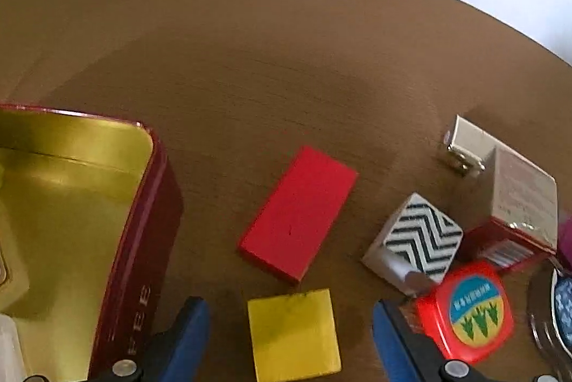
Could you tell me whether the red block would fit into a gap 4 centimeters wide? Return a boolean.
True

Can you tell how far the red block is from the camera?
13.6 centimeters.

